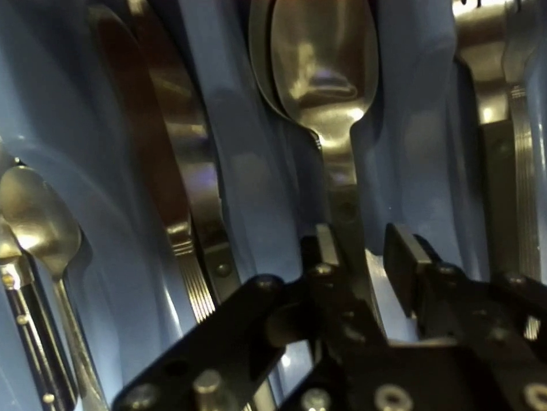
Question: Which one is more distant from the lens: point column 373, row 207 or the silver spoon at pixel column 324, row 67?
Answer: Looks like point column 373, row 207.

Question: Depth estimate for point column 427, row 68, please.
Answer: 13.3 centimeters from the camera.

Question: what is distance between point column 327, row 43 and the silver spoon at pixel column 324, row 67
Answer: approx 0.8 centimeters

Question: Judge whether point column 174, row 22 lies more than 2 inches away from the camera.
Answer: yes

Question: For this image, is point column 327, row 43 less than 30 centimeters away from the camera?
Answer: yes

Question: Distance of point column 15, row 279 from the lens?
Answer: The depth is 16.1 centimeters.

